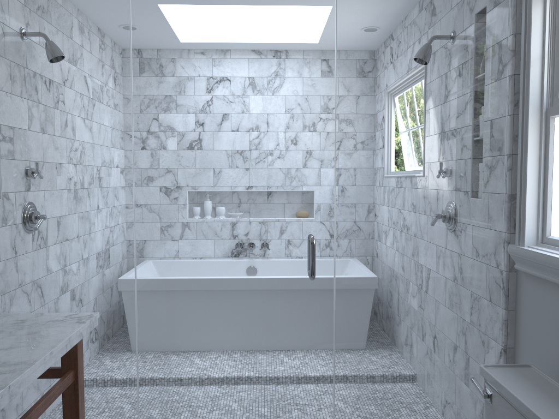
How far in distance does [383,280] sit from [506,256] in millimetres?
3836

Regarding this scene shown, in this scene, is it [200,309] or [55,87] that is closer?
[200,309]

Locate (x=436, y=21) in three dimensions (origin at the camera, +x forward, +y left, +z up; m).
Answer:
(6.01, -1.96, 2.34)

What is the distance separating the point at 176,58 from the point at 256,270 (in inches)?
130

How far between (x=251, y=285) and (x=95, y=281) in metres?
1.70

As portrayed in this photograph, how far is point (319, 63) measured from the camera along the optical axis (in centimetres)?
696

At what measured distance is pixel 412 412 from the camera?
14.4 feet

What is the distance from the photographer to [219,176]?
247 inches

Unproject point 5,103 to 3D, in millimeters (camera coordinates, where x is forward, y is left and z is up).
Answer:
(5061, 2868, 1110)

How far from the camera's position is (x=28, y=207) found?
4755 millimetres

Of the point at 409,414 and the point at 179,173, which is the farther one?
the point at 179,173

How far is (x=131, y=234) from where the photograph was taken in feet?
19.8

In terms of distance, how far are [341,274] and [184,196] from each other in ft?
7.24

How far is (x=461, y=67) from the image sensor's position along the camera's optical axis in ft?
18.3

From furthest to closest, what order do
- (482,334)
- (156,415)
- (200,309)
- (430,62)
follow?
(430,62)
(200,309)
(482,334)
(156,415)

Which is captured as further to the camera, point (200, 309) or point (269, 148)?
point (269, 148)

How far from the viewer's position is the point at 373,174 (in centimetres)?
651

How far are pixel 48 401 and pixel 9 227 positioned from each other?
3545mm

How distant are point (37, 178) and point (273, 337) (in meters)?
2.92

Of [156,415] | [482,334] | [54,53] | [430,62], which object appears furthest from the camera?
[430,62]

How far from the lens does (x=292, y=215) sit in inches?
246

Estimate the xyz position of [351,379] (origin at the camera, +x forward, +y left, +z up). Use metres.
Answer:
(4.61, -0.68, -1.62)

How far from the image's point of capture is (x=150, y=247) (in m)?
5.97
